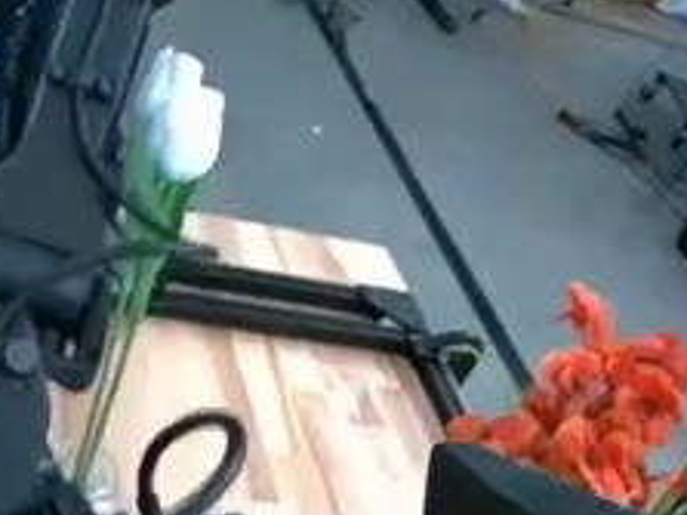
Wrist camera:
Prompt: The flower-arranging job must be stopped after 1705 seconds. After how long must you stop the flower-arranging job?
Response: 1705 seconds

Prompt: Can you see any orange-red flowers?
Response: Yes, at the lower right.

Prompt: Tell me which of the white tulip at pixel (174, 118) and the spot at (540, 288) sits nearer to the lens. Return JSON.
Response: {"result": "white tulip at pixel (174, 118)"}

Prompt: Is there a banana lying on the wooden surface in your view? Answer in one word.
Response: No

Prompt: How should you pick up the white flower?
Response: Grip it gently by its green stem so the petals aren't crushed.

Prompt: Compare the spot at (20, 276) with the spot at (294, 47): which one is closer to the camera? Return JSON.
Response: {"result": "spot at (20, 276)"}

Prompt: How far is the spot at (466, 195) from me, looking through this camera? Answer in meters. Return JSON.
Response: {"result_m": 3.52}

